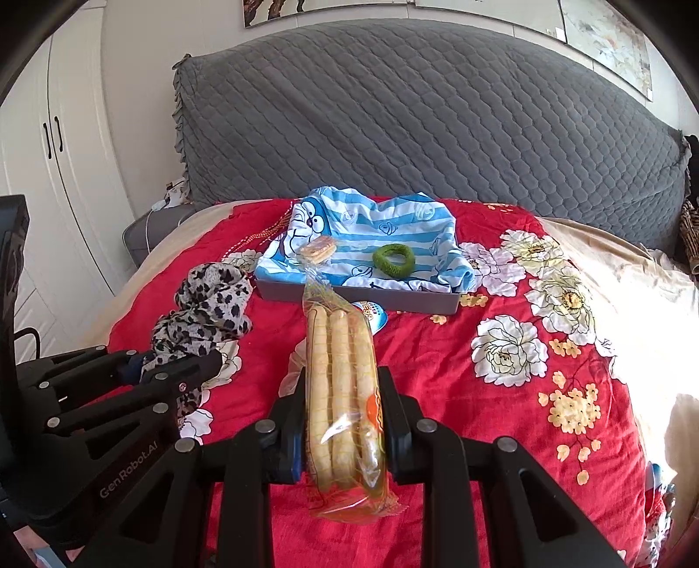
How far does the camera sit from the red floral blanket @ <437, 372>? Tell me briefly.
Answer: Approximately 28 cm.
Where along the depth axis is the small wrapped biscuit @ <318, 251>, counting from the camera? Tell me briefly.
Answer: I'd estimate 44 cm.
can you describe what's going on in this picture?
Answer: black robot arms are over a bed with a red floral cover, with a long packaged snack held up in front and a cloth-lined box behind it.
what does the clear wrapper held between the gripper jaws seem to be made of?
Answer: thin clear plastic
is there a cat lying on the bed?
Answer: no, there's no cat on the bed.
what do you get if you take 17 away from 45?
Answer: 45 minus 17 is 28.
